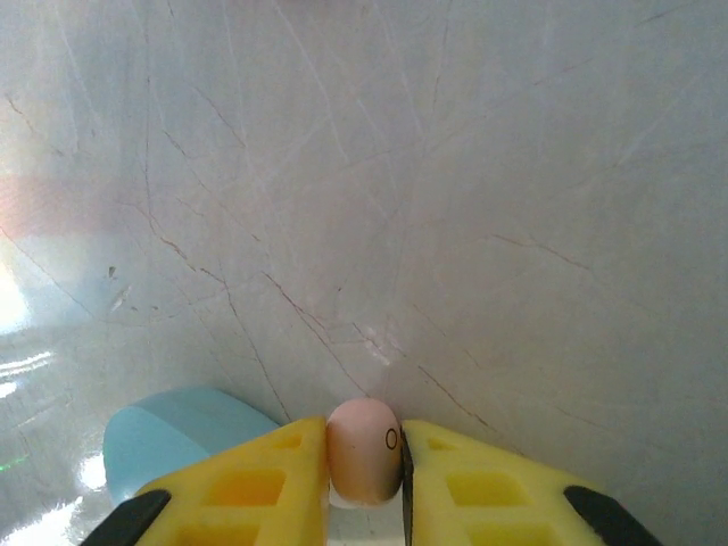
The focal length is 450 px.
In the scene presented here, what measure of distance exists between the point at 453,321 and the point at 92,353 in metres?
0.140

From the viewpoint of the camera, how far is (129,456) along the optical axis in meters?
0.108

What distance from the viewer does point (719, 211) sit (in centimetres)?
6.3

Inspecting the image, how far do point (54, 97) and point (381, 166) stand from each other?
13.7cm

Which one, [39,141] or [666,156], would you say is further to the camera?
[39,141]

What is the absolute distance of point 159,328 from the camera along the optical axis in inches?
5.45

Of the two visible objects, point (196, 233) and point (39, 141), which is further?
point (39, 141)

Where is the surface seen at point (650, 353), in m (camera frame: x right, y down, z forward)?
(0.046, 0.012, 0.070)

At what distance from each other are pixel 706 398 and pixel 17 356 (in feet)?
0.801

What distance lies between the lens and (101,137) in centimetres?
14.4

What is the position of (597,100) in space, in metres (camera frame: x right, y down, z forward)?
(0.038, -0.027, 0.070)

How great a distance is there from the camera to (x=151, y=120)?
0.129 m

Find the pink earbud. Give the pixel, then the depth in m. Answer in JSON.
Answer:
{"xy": [360, 439], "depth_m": 0.087}

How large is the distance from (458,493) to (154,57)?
13.4 centimetres

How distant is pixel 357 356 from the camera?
3.92 inches

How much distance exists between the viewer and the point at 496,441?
85 millimetres

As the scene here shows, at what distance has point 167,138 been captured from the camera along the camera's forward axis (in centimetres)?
12.7

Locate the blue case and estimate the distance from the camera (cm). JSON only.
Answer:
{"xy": [182, 439], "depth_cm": 9.8}

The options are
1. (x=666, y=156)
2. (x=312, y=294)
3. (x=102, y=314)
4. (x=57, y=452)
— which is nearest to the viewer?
(x=666, y=156)
